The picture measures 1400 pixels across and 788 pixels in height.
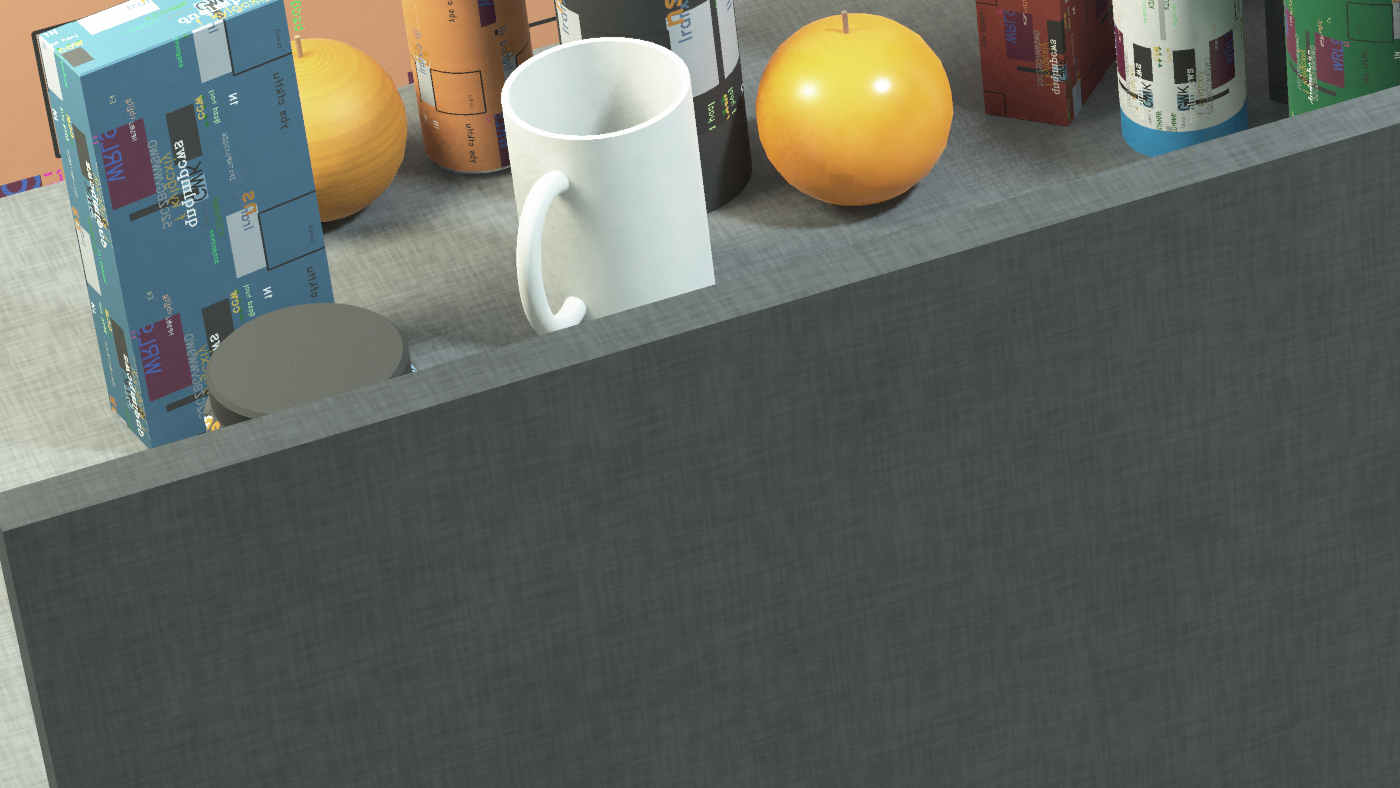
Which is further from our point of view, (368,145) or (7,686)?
(368,145)

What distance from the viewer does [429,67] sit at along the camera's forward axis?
8.045ft

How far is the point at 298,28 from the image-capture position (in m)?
2.94

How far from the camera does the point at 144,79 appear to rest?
2.25 m

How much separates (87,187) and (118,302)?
0.170 ft

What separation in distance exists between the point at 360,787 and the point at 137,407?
0.57m

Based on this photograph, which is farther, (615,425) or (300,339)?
(300,339)

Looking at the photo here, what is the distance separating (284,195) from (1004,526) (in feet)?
1.86

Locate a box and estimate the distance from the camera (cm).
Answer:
(183, 190), 228.0 cm

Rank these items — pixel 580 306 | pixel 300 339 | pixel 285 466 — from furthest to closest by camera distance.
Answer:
pixel 580 306, pixel 300 339, pixel 285 466

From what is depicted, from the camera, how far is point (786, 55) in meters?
2.40

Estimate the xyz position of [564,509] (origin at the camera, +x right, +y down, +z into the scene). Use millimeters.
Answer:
(-42, 36, 1757)

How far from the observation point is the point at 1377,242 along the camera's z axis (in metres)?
1.81

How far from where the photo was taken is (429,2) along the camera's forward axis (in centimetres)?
243.0

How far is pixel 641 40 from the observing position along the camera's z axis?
234.9 cm

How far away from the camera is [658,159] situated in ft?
7.57

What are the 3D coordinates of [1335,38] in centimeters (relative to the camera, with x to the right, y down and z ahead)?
(25.9, -14.5, 230.5)

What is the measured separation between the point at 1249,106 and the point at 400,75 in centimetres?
64.5
